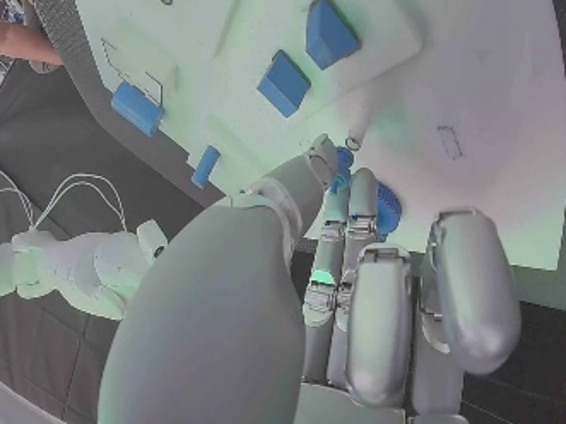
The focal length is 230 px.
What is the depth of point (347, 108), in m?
0.12
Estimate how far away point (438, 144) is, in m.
0.10
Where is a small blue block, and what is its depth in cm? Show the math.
Pixel: (283, 84)
Opposite edges: (269, 69), (299, 101)
Size in the image = sqrt((299 - 269)^2 + (101 - 69)^2) = 44 px
Real size: about 2.0 cm
Distance = focal length * real size / size in the image = 230 * 2.0 / 44 = 10.5 cm
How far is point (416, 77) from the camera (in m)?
0.08
